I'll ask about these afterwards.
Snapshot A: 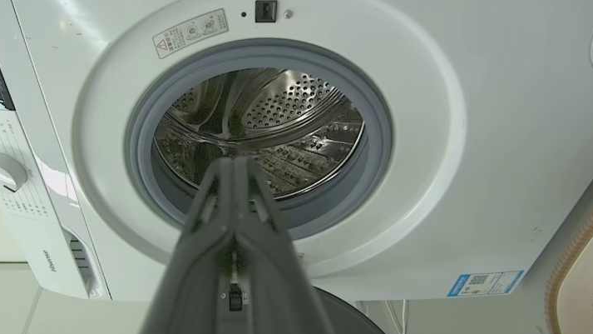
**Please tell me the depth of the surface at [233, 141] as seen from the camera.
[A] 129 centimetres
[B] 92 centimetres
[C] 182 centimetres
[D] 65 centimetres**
[B]

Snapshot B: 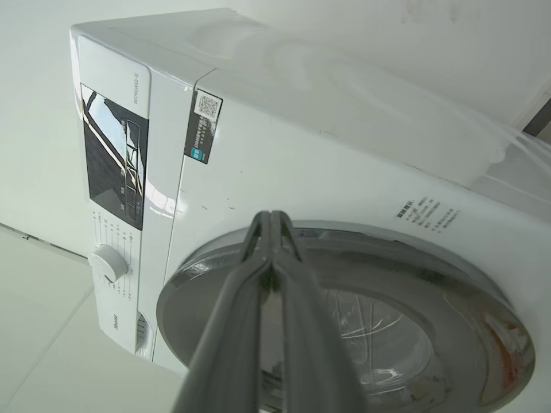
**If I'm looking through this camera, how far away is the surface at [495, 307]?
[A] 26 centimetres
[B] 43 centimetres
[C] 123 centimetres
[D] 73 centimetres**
[A]

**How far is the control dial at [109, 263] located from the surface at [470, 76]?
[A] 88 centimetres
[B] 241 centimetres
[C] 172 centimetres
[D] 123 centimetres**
[A]

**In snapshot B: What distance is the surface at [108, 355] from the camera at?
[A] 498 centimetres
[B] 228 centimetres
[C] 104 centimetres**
[C]

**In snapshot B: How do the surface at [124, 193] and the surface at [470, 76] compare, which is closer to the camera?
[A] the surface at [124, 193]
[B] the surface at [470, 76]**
[A]

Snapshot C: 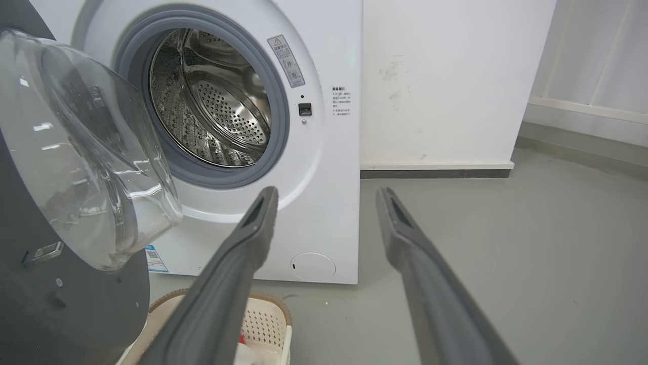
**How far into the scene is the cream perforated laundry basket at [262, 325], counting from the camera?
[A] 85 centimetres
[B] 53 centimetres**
[B]

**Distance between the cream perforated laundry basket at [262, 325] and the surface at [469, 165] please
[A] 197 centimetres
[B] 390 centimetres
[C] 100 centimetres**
[C]

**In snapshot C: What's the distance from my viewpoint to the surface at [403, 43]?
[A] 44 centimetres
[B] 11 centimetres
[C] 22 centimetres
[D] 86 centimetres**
[D]

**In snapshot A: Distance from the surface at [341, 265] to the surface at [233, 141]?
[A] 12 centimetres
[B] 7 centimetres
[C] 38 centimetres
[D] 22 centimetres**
[C]

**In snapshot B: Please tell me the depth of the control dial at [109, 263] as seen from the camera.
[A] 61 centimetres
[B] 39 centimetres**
[B]

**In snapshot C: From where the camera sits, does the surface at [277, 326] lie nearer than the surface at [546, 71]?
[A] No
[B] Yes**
[B]

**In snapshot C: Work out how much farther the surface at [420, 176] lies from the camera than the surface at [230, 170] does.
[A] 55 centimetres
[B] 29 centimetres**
[A]

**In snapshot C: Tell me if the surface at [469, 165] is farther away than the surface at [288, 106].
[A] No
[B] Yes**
[B]

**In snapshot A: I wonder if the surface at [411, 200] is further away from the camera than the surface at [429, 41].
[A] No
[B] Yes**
[B]

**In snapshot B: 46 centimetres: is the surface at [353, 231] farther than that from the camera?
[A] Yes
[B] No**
[B]

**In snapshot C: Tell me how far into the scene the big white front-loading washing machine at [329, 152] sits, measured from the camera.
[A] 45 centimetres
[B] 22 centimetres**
[A]

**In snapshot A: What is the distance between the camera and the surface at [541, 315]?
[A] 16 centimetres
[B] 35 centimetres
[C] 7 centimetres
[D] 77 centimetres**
[D]

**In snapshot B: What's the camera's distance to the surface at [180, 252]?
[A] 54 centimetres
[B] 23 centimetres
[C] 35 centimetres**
[C]

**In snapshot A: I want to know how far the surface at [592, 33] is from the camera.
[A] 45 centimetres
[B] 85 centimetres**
[A]

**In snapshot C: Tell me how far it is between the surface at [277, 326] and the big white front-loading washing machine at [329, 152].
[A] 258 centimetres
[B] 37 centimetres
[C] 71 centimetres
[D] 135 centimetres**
[B]

